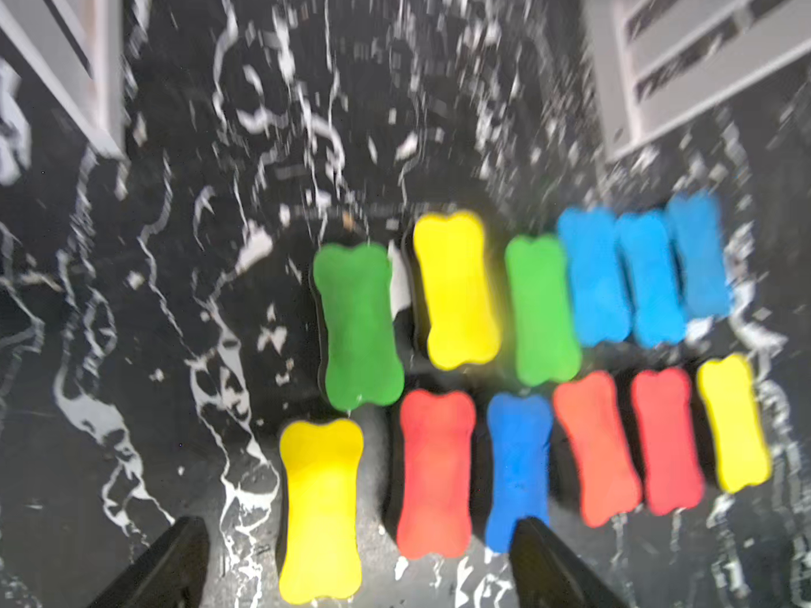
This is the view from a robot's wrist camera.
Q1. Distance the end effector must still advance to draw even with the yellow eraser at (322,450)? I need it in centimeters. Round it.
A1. The yellow eraser at (322,450) is 7 centimeters ahead.

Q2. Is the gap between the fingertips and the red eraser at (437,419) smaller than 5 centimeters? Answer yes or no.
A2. No

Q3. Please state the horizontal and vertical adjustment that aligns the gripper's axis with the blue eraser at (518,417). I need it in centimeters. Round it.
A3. In the gripper's frame, pointing the fingers straight at the blue eraser at (518,417) calls for a shift of 8 centimeters to the right and 4 centimeters down.

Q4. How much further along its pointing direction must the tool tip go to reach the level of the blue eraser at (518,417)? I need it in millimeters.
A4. Approx. 89 millimeters.

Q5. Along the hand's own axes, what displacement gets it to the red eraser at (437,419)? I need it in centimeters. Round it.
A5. Measured from the fingertips in the tool frame, the red eraser at (437,419) lies 4 centimeters to the right, 4 centimeters down and 8 centimeters forward.

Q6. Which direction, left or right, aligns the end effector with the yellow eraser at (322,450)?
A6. Left for the yellow eraser at (322,450).

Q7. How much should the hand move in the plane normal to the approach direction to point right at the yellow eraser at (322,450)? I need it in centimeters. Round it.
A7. Move the gripper 2 centimeters to the left and 4 centimeters down.

